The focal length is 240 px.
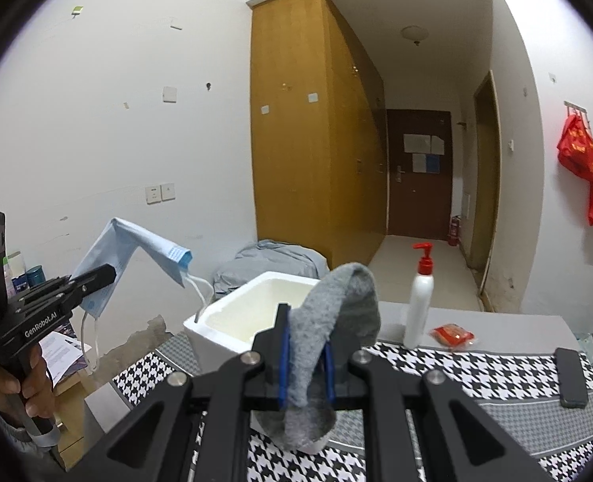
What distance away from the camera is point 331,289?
0.326 feet

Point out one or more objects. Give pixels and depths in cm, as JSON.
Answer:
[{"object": "white box", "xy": [241, 319], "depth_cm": 31.9}, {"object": "grey sock", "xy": [328, 319], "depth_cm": 9.0}]

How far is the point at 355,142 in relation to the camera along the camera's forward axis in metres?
1.871

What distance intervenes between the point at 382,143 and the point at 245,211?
2396 mm

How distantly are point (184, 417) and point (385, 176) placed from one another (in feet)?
12.346

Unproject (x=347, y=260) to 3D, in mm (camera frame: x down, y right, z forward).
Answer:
(154, 412, 1921)

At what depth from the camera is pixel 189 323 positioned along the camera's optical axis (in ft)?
0.814

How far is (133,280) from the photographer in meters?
0.969

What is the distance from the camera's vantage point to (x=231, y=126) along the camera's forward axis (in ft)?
4.706

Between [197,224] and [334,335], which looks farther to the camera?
[197,224]

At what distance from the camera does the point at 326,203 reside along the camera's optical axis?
1.492 metres

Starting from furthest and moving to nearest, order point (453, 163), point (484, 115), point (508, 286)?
point (453, 163) → point (484, 115) → point (508, 286)

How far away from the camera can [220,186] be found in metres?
1.432

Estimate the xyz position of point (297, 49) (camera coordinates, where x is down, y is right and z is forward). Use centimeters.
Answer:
(-129.3, -0.4, 126.2)

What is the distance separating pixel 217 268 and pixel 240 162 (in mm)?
715

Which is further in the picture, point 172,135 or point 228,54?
point 228,54

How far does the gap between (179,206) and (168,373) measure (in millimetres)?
1010

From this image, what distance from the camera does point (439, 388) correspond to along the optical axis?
0.052m
